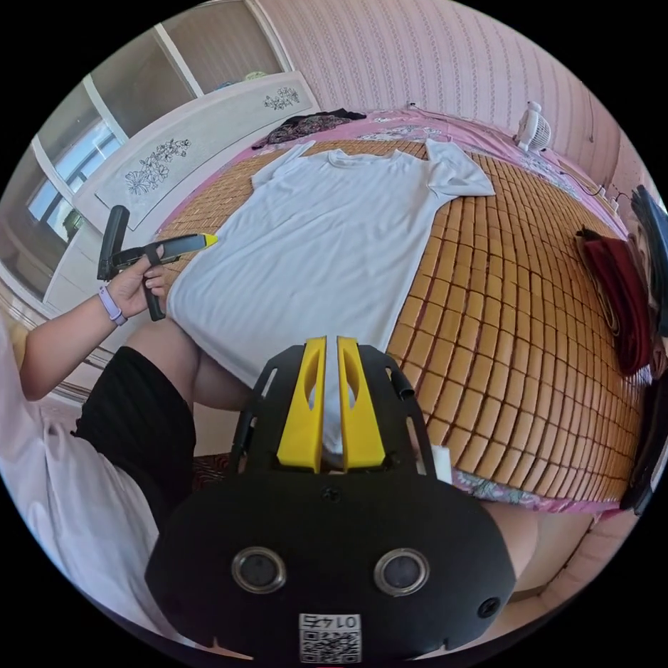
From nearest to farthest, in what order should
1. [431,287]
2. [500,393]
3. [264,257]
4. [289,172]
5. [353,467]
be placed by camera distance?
[353,467], [500,393], [431,287], [264,257], [289,172]

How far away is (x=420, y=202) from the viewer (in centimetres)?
27.4

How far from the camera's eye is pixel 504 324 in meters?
0.170

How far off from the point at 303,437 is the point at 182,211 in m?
1.017

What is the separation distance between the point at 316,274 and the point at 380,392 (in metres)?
0.201

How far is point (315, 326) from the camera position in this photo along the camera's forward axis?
21.9 cm

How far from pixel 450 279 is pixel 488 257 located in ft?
0.257

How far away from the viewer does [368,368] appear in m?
0.091

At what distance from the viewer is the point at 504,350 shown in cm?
16.1

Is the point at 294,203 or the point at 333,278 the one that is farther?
the point at 294,203

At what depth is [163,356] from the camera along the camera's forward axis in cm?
23.4

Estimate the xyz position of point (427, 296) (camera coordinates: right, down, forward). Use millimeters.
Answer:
(104, -42, 205)

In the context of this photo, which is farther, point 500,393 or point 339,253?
point 339,253

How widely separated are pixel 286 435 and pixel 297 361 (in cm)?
3.8

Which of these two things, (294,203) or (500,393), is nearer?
(500,393)

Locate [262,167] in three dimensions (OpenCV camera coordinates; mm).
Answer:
(-253, -605, 550)

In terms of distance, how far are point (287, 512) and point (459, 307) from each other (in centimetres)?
22.5

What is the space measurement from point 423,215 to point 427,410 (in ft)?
0.896

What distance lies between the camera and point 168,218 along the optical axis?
0.656 m

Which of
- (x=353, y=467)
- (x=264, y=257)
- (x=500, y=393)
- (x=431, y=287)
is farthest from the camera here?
(x=264, y=257)

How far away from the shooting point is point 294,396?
7.8cm

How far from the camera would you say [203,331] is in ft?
0.863

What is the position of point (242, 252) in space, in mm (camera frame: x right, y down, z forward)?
(-159, -144, 314)
